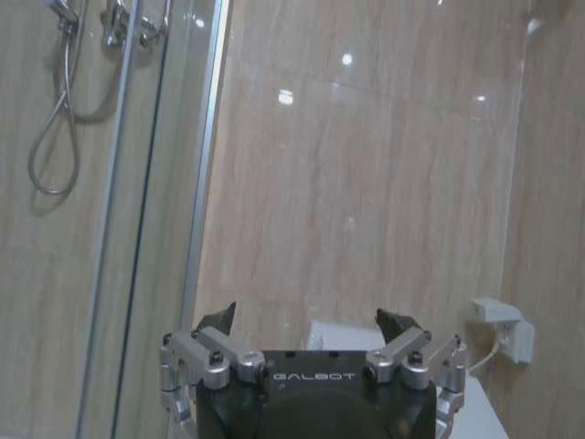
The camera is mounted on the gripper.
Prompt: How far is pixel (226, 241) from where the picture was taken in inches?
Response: 38.1 inches from the camera.

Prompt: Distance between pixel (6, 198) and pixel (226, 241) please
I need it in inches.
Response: Just about 25.6 inches.

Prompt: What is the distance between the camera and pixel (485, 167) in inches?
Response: 40.7 inches or so.

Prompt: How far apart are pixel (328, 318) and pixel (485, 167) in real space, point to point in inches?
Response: roughly 26.8 inches

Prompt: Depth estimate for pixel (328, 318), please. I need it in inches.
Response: That's 38.5 inches.

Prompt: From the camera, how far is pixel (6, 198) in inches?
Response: 34.6 inches or so.

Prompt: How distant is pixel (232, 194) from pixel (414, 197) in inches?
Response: I'd say 24.2 inches.

